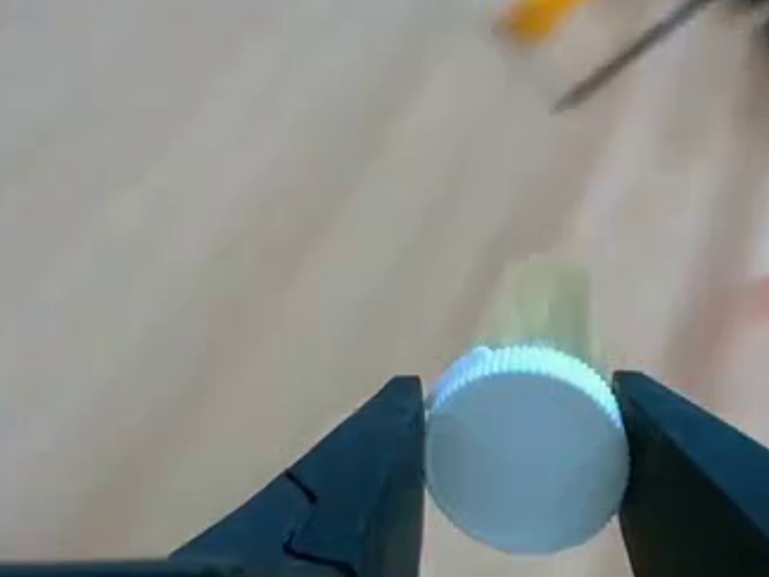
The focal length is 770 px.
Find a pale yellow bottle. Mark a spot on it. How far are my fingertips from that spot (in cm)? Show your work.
Where the fingertips would meet: at (513, 413), depth ≈ 11.0 cm
Pale yellow bottle: at (523, 447), depth ≈ 9.0 cm
Ahead = object depth - fingertip depth = 9.0 - 11.0 = -2.0 cm
Right of the fingertips ≈ -0.1 cm
Down from the fingertips ≈ 0.1 cm
Total distance = √(ahead² + right² + down²) = √((-2.0)² + (-0.1)² + 0.1²) = 2.0 cm
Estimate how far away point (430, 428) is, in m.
0.09
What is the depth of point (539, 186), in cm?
35.7
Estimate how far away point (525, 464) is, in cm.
9.0
